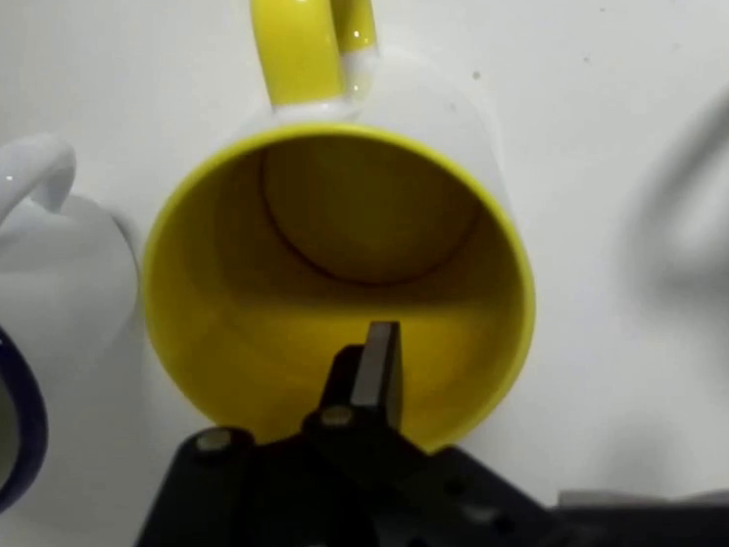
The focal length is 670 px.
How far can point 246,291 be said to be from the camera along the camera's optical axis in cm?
19.7

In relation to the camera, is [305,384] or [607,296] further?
[607,296]

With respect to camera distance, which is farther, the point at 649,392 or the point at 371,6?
the point at 649,392

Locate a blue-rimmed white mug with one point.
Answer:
[82, 301]

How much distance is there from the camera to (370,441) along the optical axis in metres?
0.108

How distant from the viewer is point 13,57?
0.222 meters

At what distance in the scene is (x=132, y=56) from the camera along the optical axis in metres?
0.218

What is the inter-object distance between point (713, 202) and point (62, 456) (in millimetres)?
274

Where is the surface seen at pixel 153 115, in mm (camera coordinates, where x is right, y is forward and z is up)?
(-67, 226, 51)

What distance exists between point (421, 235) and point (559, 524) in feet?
0.519

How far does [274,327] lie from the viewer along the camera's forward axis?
19.7 cm

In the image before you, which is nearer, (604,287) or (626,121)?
(626,121)

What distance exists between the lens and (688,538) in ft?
0.261

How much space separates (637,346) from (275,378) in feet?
0.480

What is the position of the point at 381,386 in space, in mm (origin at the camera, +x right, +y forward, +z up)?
(4, 126, -21)

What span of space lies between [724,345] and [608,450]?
6.5 centimetres

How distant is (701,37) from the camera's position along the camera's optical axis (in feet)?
0.650

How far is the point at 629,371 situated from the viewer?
0.836 feet
